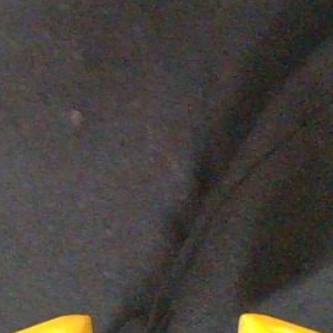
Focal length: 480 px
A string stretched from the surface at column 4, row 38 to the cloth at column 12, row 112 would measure 2.1 centimetres.
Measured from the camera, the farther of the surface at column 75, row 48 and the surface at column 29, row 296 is the surface at column 29, row 296.
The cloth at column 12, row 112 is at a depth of 13.3 centimetres.
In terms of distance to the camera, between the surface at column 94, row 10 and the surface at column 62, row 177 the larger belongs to the surface at column 62, row 177.
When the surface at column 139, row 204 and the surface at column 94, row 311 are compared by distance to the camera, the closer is the surface at column 139, row 204.
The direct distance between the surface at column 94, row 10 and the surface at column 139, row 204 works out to 5.3 centimetres.
